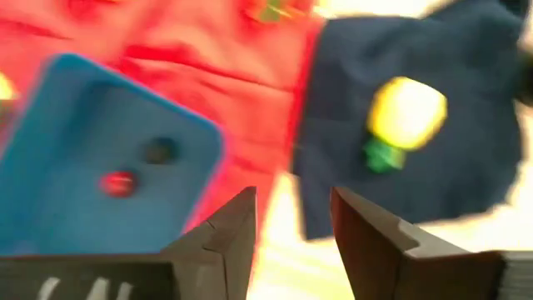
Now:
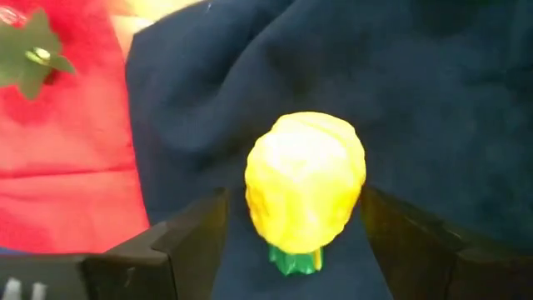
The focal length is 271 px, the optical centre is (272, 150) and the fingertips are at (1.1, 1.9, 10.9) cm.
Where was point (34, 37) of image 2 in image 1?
out of view
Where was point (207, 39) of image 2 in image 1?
[376, 32]
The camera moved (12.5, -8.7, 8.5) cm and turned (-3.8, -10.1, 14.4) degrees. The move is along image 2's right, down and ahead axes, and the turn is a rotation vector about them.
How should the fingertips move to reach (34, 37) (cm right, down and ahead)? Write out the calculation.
In image 1: out of view, so can't triangulate
Depth ≈ 12.4 cm
Right of the camera ≈ -11.0 cm
Down from the camera ≈ -5.3 cm
Offset = (right, down, depth) - fingertips = (-11.0, -5.3, 12.4) - (1.1, 1.9, 10.9) = (-12.1, -7.2, 1.5) cm
If I closed now, would that point be between the fingertips? no
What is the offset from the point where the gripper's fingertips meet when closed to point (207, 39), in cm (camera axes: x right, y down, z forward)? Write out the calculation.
In image 1: (376, 32)
Lens distortion: small
Corrected for the turn = (376, 32) rotated by (3.8, 10.1, -14.4) degrees = (400, -32)
Disparity in x = 400 - 207 = 193 px
Pixels from centre = 400 - 272 = 128 px
Depth = (focal length * move right - pixels from centre * move ahead) / disparity = (271 * 12.5 - 128 * 8.5) / 193 = (3387.5 - 1088) / 193 = 2299.5 / 193 = 11.9 cm
Right of the camera = (x - centre x) * depth / focal length = (207 - 272) * 11.9 / 271 = -2.9 cm
Down from the camera = (y - centre y) * depth / focal length = (39 - 150) * 11.9 / 271 = -4.9 cm
Offset = (right, down, depth) - fingertips = (-2.9, -4.9, 11.9) - (1.1, 1.9, 10.9) = (-4.0, -6.8, 1.0) cm
If I closed now, would that point be between the fingertips? no
